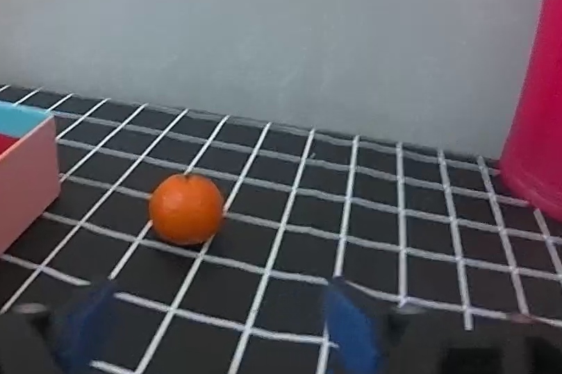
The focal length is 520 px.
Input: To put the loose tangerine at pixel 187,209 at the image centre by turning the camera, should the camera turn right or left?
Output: left
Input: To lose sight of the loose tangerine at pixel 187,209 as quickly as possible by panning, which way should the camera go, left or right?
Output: right
